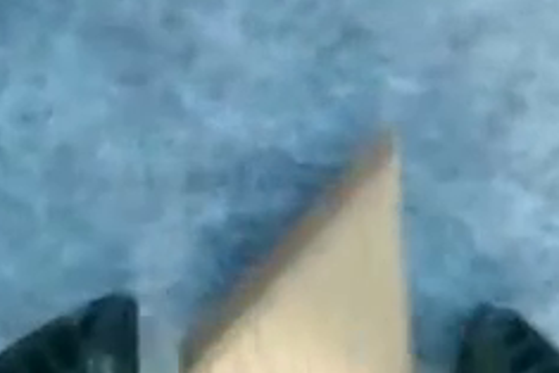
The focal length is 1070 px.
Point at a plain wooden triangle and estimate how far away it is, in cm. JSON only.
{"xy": [327, 312], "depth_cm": 10.7}
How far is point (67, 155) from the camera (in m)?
0.107
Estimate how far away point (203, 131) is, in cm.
10.5
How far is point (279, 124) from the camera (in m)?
0.105
